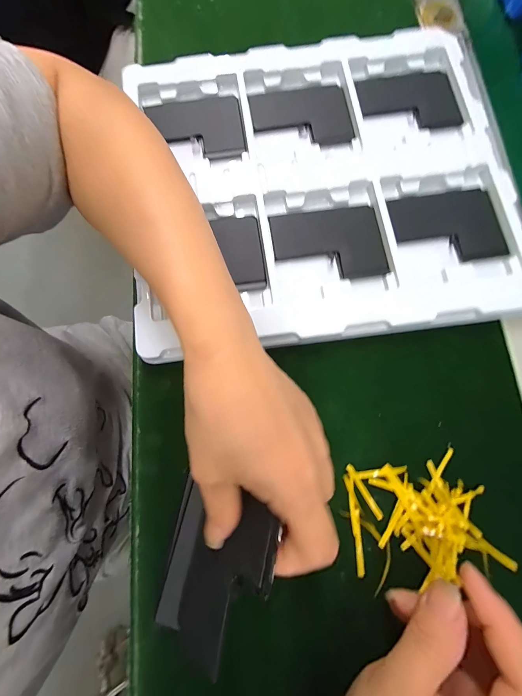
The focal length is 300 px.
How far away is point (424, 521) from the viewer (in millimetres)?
227

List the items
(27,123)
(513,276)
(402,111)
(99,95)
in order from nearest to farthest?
(27,123), (99,95), (513,276), (402,111)

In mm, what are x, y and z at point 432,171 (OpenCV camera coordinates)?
(146, -154, 249)

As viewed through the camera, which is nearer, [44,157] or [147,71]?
[44,157]

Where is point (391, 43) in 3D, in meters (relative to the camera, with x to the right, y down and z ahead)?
(0.123, -0.292, 0.262)

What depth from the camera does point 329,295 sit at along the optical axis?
237 millimetres

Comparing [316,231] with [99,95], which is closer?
[99,95]

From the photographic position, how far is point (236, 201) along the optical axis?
0.244 metres

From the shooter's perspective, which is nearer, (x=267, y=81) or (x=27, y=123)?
(x=27, y=123)

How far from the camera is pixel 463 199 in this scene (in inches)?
10.12

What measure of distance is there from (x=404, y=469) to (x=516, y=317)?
0.504ft

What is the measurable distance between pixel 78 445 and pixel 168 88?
319 millimetres

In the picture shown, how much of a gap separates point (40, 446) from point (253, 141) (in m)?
0.294

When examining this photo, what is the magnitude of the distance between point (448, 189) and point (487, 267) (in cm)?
7.6

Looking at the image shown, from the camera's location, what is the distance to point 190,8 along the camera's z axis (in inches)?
11.05

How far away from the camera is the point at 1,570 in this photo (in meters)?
0.175

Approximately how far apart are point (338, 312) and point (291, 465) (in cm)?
12.8

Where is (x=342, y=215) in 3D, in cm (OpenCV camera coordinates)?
(7.0, -11.7, 25.1)

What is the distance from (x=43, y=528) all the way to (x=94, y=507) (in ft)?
0.187

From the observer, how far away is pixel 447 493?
0.752 feet

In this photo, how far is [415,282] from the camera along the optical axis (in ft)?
0.786

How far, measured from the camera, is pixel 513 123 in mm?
331

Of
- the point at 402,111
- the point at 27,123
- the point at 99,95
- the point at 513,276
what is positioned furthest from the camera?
the point at 402,111
